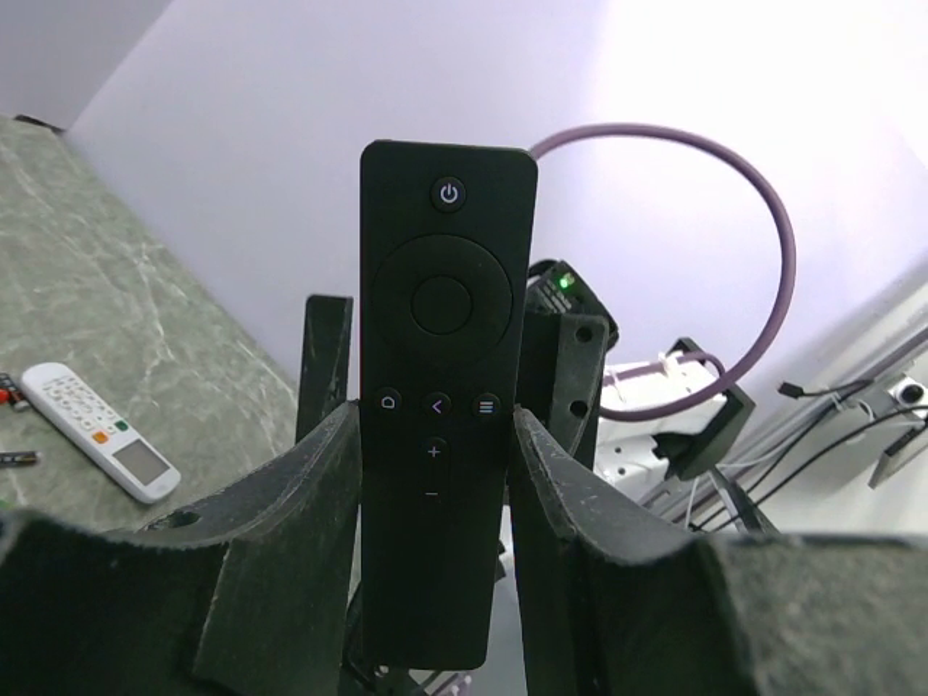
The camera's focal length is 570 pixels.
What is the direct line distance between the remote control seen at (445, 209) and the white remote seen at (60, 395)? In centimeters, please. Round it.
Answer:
45 cm
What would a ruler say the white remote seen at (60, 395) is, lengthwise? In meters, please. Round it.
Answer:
0.14 m
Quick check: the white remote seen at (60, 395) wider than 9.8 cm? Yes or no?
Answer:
No
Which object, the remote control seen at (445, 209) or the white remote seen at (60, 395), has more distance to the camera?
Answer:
The white remote
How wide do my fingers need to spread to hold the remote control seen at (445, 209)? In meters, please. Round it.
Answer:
0.04 m
